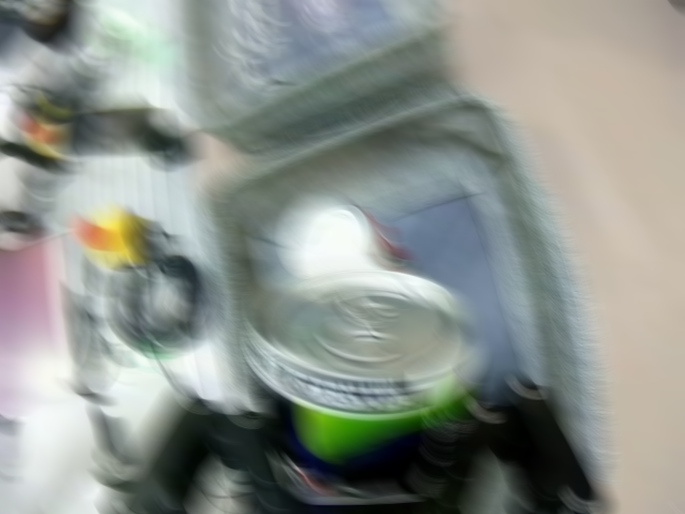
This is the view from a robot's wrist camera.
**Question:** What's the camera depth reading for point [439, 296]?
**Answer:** Approximately 116 mm

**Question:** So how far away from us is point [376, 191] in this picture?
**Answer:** Approximately 304 mm

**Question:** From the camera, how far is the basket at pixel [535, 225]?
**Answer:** Approximately 217 mm

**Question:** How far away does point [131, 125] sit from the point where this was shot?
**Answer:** Approximately 479 mm

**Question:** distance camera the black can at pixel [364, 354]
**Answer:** Approximately 96 mm

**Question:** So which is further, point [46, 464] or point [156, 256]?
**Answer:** Point [156, 256]

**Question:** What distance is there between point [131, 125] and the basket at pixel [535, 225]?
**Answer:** Approximately 529 mm

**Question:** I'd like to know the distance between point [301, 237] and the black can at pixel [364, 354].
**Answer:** Approximately 109 mm

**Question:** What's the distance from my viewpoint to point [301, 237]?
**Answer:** Approximately 195 mm

